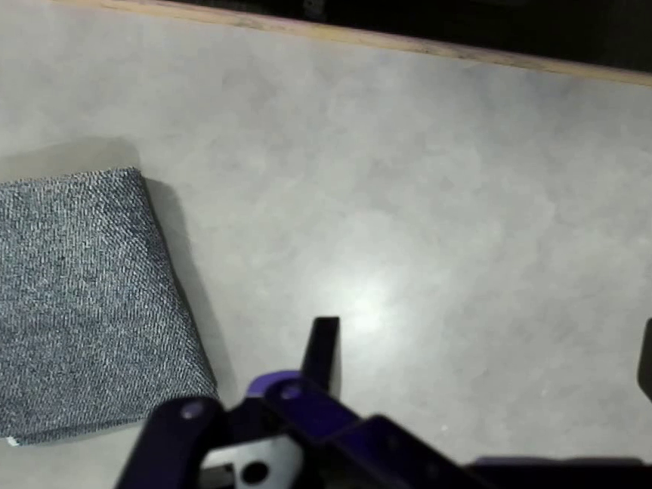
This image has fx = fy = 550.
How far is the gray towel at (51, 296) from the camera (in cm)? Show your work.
True span ≈ 24.6 cm
Edges: (12, 182), (98, 429)
Apparent span = sqrt((98 - 12)^2 + (429 - 182)^2) = 262 px
Distance from the camera = focal length * true span / apparent span = 550 * 24.6 / 262 = 51.6 cm
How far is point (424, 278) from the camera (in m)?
0.57
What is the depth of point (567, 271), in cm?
59.6
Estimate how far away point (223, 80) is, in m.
0.48
